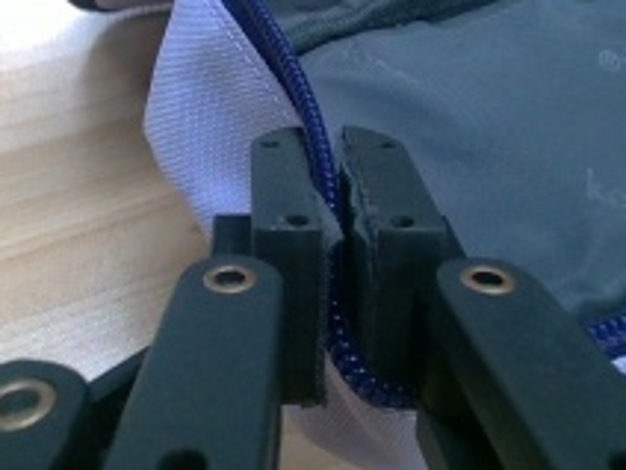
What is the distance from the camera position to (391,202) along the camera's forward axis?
87 mm

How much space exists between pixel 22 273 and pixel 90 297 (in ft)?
0.065

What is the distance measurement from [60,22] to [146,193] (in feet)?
0.260

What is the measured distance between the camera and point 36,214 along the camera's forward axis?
182mm

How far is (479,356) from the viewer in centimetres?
6.4

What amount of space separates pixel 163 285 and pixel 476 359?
0.130 metres

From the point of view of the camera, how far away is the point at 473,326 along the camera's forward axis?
0.068 meters

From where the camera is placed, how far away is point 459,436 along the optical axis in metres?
0.075

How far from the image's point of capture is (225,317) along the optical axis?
6.8cm

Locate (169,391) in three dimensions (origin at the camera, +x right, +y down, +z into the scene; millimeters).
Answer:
(-13, 14, 58)

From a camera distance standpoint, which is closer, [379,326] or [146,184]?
[379,326]

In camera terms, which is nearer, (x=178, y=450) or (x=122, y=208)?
(x=178, y=450)

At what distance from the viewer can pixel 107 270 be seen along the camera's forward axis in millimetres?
178

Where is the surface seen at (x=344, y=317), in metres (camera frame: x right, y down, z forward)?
(0.004, 0.012, 0.092)

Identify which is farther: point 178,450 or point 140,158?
point 140,158

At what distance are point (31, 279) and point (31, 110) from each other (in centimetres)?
6.0

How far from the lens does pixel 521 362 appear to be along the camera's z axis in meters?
0.063

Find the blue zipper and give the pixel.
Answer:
[276,60]
